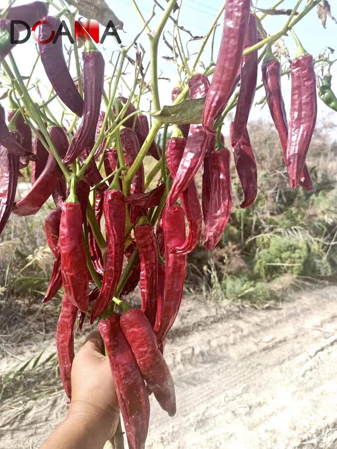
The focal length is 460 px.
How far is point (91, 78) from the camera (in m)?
0.52
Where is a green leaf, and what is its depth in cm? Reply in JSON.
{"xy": [182, 112], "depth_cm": 45.5}
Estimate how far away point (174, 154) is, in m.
0.55
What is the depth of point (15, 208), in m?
0.57
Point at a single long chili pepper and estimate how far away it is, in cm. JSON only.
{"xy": [300, 114], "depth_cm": 51.2}
